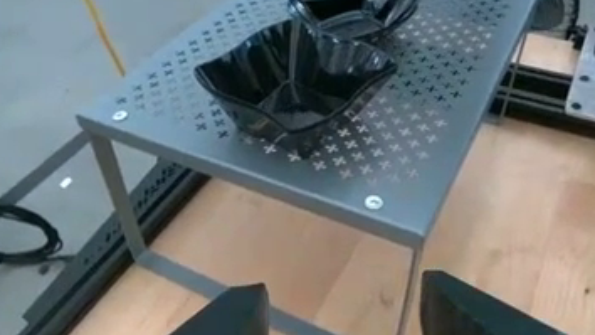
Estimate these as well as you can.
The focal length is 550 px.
Follow the gripper's pointing line: does it get within 3 centimeters of the smaller black bowl-shaped dish at pixel (286, 96)? (Y/N) -> Y
After going 20 centimeters forward, am I still short of the smaller black bowl-shaped dish at pixel (286, 96)? (Y/N) -> Y
